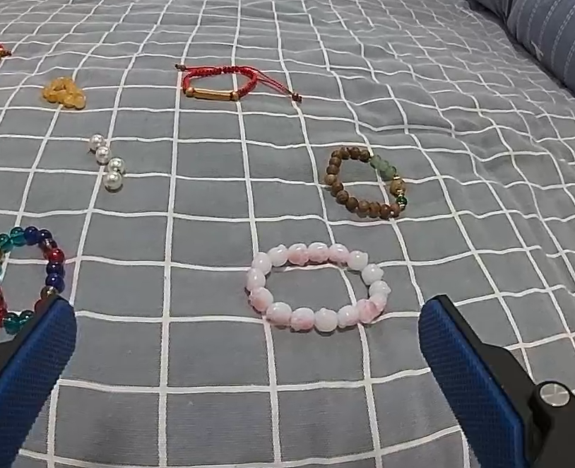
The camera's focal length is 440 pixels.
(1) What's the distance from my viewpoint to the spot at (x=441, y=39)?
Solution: 572 mm
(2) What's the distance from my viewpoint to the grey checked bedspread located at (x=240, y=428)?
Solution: 177 mm
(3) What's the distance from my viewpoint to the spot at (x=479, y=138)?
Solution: 367 mm
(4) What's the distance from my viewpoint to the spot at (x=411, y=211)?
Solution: 295 mm
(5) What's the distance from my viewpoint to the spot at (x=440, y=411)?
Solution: 194 mm
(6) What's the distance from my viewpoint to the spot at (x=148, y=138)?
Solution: 296 mm
